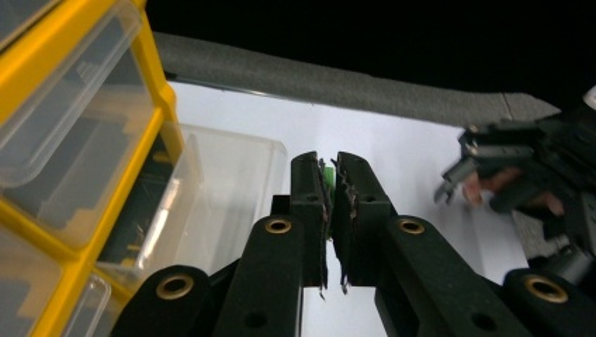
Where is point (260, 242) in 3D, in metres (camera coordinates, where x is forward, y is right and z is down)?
(0.067, -0.008, 0.016)

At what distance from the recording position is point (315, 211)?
0.078 metres

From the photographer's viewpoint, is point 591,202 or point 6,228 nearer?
point 6,228

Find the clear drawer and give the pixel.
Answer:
(231, 180)

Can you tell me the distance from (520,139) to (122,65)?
29.7 cm

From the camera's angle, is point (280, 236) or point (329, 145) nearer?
point (280, 236)

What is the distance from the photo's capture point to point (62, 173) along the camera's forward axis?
0.473 feet

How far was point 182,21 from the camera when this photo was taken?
128.9cm

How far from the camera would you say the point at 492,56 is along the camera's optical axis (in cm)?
121.2

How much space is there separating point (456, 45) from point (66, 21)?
135.5 cm

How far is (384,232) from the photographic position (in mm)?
73

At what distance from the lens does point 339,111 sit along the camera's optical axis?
423 millimetres

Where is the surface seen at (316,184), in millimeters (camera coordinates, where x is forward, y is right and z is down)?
(88, 5, 5)

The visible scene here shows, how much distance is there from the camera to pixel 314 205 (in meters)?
0.078

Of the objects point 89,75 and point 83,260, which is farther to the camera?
point 83,260

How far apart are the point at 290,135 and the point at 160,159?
159 mm

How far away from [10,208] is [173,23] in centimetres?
140.8

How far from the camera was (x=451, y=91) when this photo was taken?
141.2cm
